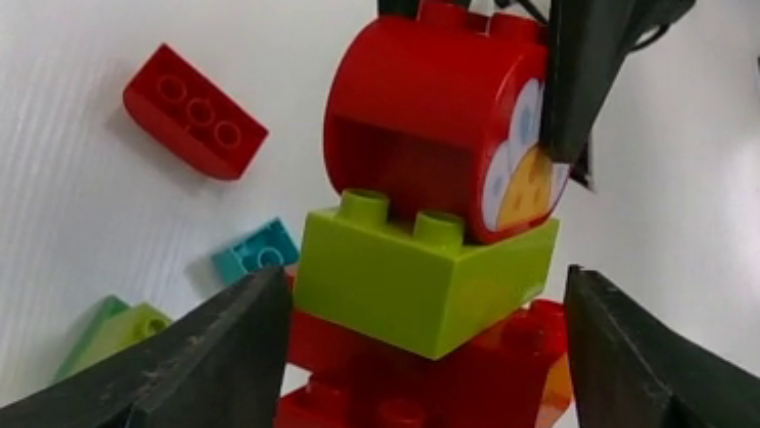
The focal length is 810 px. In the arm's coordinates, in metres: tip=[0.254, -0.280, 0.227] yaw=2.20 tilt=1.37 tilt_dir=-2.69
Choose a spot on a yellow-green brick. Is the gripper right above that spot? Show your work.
Yellow-green brick: pixel (408, 285)
Spot straight below the gripper: (424, 289)
Gap right in the image ≈ -0.006 m
Gap up in the image ≈ -0.002 m
Image right, in the arm's axes = (cos(yaw), sin(yaw)) = (cos(2.20), sin(2.20)) = (-0.589, 0.808)
Image up, in the arm's axes = (-sin(yaw), cos(yaw)) = (-0.808, -0.589)
Move = gap right · image right + gap up · image up = -0.006 · (-0.589, 0.808) + (-0.002) · (-0.808, -0.589) = (0.005, -0.004) m
Target = tip + move = (0.254, -0.280) + (0.005, -0.004) = (0.259, -0.284) m
Length of the move = √(0.005² + (-0.004)²) = 0.006 m
Lined up (within 0.02 m)? 0.006 < 0.02, so yes
